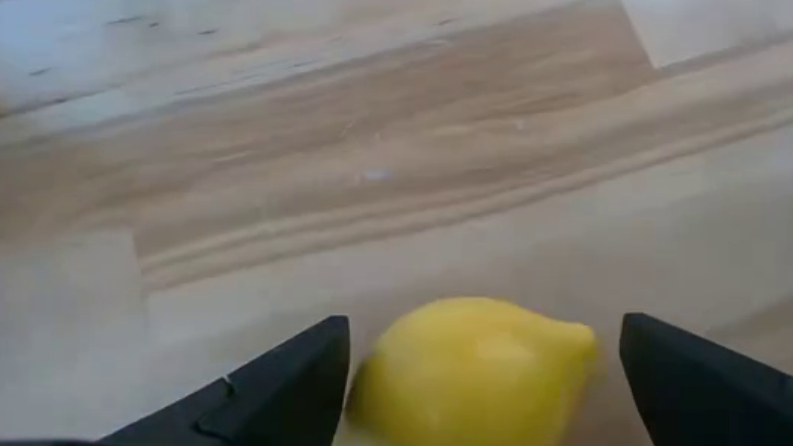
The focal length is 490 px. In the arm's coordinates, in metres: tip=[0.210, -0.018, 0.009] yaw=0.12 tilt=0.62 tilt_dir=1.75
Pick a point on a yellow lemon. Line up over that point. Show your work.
Yellow lemon: at (469, 395)
Where the gripper would land: (496, 331)
Gap right in the picture ≈ -0.006 m
Gap up in the picture ≈ -0.013 m
Picture right, in the arm's axes = (cos(yaw), sin(yaw)) = (cos(0.12), sin(0.12)) = (0.993, 0.120)
Picture up, in the arm's axes = (-sin(yaw), cos(yaw)) = (-0.120, 0.993)
Move = gap right · picture right + gap up · picture up = -0.006 · (0.993, 0.120) + (-0.013) · (-0.120, 0.993) = (-0.004, -0.014) m
New position = tip + move = (0.210, -0.018) + (-0.004, -0.014) = (0.206, -0.032) m
Length of the move = √((-0.004)² + (-0.014)²) = 0.015 m
Lined up before the move (within 0.02 m)? 0.015 < 0.02, so yes
